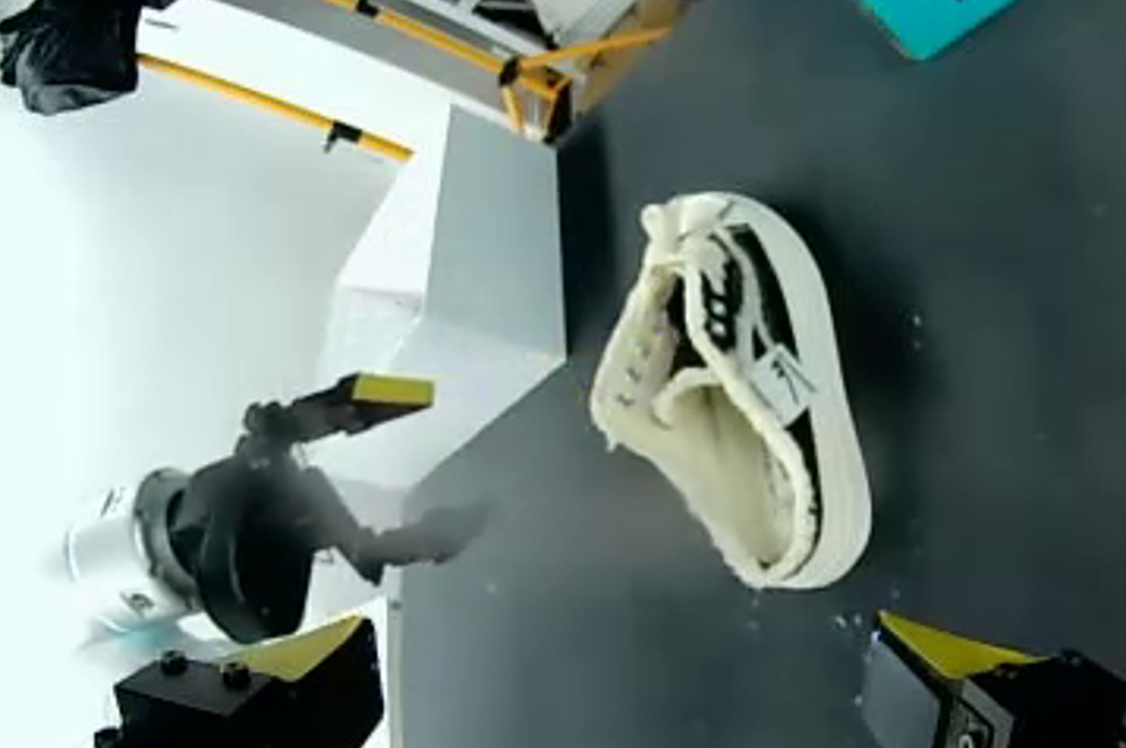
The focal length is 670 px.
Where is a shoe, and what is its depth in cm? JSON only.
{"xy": [718, 375], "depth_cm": 30.8}
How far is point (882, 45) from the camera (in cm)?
38.0
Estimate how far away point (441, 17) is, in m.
2.163
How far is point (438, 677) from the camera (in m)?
0.660
